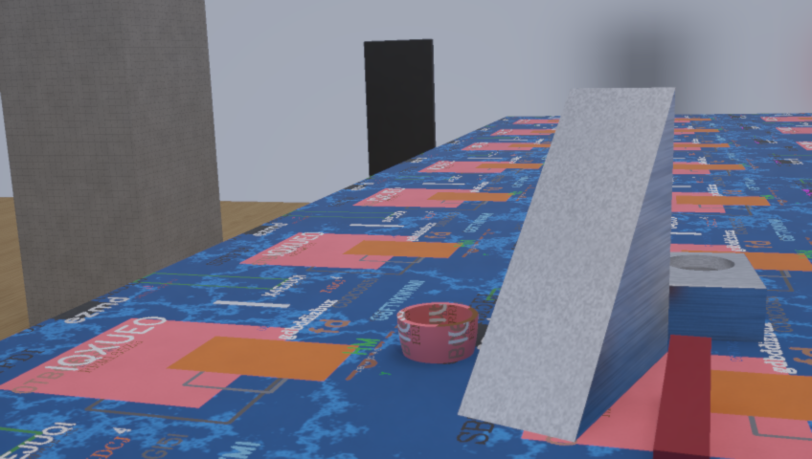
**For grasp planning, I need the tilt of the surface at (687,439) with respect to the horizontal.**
approx. 0 degrees

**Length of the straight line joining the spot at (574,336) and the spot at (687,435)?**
approx. 6.9 centimetres

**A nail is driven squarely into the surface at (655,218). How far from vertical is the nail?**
approx. 90 degrees

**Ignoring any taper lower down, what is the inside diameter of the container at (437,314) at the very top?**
approx. 2.8 centimetres

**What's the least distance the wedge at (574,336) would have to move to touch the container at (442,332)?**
approx. 2.2 centimetres

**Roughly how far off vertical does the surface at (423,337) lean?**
approx. 4 degrees

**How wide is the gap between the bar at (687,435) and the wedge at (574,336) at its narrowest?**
approx. 1.3 centimetres

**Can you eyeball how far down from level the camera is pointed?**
approx. 11 degrees

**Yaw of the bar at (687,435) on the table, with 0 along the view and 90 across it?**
approx. 20 degrees

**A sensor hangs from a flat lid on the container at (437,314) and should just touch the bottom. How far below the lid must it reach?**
approx. 1.2 centimetres

